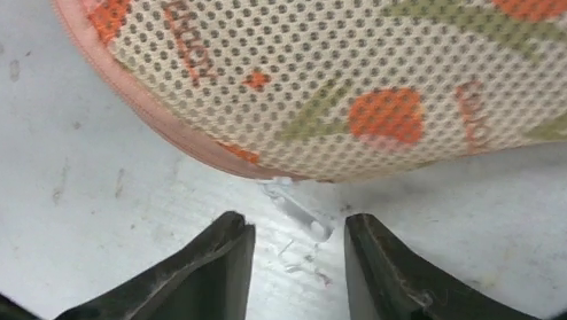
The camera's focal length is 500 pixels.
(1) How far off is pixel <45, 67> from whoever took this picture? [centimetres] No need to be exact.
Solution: Estimated at 26 centimetres.
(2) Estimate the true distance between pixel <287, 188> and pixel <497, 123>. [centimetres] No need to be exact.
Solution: Looks like 9 centimetres.
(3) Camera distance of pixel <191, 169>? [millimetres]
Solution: Looks like 223 millimetres.
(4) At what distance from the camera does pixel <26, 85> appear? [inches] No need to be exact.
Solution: Approximately 10 inches.
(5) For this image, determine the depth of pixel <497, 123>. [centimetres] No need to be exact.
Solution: Its depth is about 13 centimetres.
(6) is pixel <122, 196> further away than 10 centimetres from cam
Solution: yes
